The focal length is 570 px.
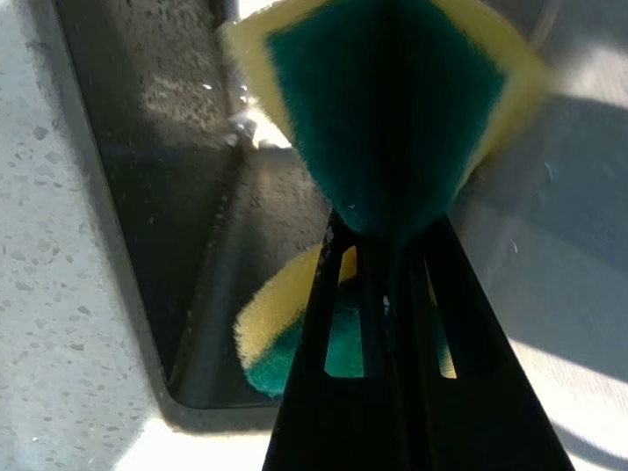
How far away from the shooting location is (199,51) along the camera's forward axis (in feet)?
1.01

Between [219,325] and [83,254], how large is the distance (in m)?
0.11

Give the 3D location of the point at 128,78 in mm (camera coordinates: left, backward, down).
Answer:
(64, -200, -54)

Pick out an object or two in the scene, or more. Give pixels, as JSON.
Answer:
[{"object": "sponge", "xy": [386, 87]}]

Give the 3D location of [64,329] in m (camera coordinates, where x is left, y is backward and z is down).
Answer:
(0.087, -0.203, 0.033)

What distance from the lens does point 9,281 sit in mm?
190

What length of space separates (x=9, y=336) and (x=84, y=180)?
0.07m

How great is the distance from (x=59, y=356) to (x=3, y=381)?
0.03 meters

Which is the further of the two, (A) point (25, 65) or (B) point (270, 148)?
(B) point (270, 148)

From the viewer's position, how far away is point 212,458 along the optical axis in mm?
254

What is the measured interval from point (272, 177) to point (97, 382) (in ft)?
0.69

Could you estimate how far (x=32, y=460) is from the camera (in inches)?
9.84

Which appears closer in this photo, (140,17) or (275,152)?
(140,17)

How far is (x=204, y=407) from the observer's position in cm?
25.1

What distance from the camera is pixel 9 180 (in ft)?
0.55

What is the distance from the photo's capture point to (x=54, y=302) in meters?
0.20

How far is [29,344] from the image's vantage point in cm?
20.8

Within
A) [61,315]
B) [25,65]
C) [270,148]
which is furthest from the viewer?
[270,148]
